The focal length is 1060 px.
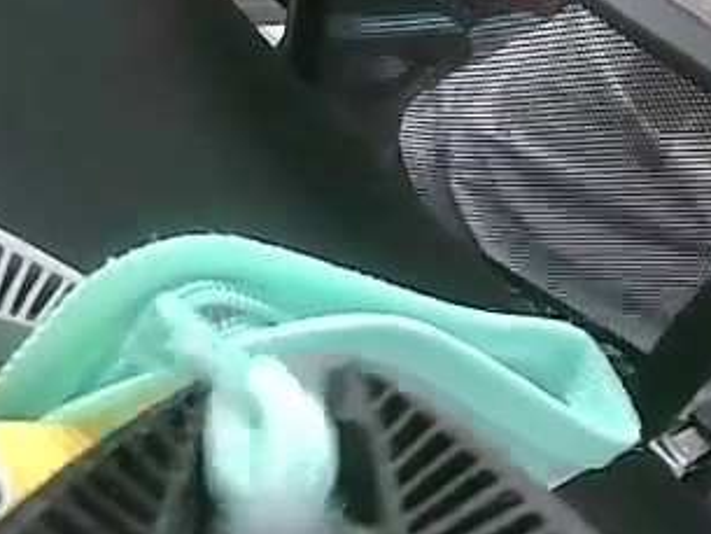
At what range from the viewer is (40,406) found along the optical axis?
0.168 m

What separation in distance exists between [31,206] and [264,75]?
0.201 metres

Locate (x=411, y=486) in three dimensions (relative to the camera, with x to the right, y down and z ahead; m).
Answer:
(0.006, 0.022, 0.106)

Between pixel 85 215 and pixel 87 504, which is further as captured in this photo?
pixel 85 215

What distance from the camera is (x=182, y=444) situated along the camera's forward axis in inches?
4.48

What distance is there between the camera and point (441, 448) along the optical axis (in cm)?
11.1

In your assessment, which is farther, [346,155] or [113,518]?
[346,155]

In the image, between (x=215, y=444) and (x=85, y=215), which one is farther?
(x=85, y=215)

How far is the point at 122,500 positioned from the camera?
103 mm

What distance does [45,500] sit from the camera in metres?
0.099

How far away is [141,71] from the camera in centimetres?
60.0

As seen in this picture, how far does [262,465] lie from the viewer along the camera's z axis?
0.373 ft

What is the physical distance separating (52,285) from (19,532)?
88 mm

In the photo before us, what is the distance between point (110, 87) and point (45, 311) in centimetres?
42.3

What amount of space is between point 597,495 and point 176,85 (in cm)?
31.9

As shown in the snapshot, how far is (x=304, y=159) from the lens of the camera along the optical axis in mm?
601

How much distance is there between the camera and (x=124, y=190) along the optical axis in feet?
1.722

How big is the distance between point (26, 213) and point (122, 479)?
1.331ft

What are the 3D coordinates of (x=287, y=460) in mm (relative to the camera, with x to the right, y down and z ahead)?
(-7, 21, 114)

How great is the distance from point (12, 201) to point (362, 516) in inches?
16.25

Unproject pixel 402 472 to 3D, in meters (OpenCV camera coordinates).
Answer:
(0.005, 0.021, 0.108)
